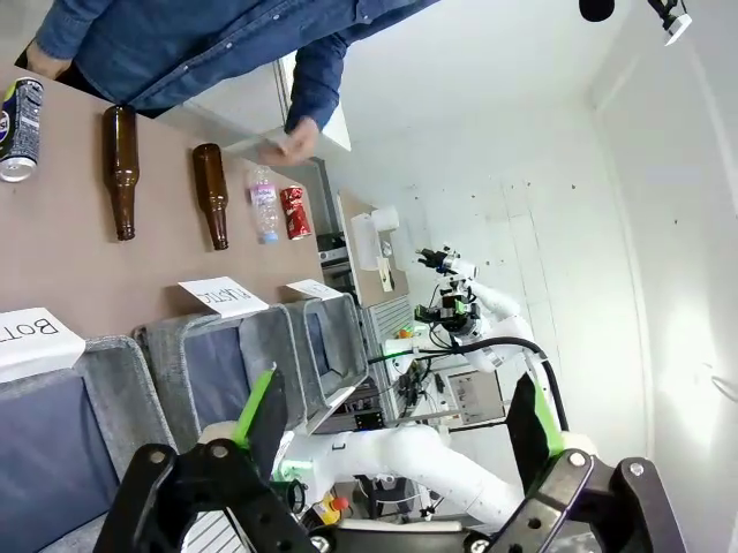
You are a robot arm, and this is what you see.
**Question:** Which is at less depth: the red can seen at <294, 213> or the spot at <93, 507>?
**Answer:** The spot at <93, 507>

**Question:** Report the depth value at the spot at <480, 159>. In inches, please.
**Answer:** About 100.2 in

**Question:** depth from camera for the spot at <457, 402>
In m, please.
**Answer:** About 2.125 m

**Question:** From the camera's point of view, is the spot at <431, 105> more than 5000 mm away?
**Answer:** No

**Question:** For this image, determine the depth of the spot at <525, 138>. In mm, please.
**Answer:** About 2453 mm

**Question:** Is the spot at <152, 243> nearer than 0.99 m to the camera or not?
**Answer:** Yes

